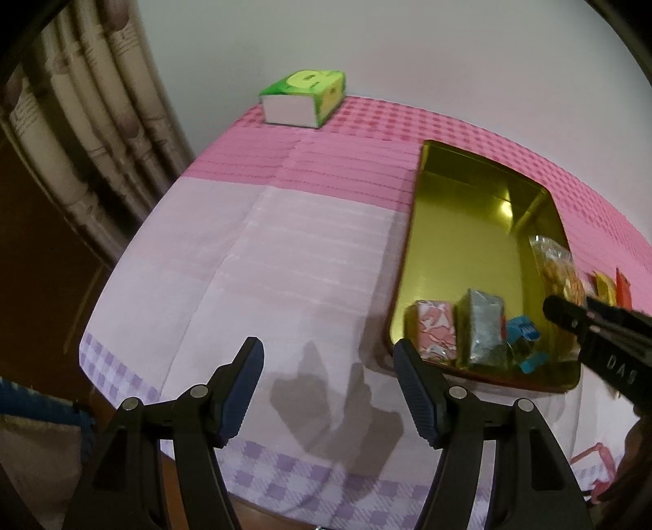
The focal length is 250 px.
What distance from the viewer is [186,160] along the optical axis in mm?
662

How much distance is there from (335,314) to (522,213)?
26.9 cm

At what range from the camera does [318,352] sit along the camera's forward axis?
0.180m

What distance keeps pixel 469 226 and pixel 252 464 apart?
0.291 meters

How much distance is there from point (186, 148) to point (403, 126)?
2.215ft

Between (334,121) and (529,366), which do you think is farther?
(334,121)

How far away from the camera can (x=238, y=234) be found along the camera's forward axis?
235 mm

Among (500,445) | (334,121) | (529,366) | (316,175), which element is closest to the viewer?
(500,445)

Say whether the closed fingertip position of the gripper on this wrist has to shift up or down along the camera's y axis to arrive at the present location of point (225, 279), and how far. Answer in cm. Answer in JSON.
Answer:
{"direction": "up", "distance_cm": 3.2}

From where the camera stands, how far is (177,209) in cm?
25.8

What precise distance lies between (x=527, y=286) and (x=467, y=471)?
234 mm

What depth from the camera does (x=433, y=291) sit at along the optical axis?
0.197 metres

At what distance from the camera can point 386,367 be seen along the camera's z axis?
17.2 cm

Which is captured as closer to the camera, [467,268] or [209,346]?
[209,346]

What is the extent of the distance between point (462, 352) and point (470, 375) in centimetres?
3.7

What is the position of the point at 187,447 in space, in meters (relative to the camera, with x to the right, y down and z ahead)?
(-0.038, 0.046, 0.048)

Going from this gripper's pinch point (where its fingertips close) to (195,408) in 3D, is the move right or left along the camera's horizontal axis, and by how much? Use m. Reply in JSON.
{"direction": "left", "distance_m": 0.042}

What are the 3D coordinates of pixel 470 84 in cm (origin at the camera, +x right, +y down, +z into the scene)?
(25.1, -33.4, 28.7)

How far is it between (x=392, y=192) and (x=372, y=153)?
0.077 metres

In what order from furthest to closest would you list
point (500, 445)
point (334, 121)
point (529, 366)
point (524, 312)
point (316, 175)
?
point (334, 121), point (316, 175), point (524, 312), point (529, 366), point (500, 445)

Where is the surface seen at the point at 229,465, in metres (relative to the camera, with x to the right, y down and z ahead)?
(-0.072, 0.139, 0.136)

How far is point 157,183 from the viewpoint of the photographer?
23.53 inches

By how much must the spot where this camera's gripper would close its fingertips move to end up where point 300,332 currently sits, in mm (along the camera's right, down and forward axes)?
(-19, 8, 57)

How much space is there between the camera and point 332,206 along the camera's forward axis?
0.812 feet

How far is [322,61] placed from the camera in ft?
1.130

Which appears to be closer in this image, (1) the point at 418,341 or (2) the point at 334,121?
(1) the point at 418,341

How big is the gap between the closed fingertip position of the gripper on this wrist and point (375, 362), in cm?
6.4
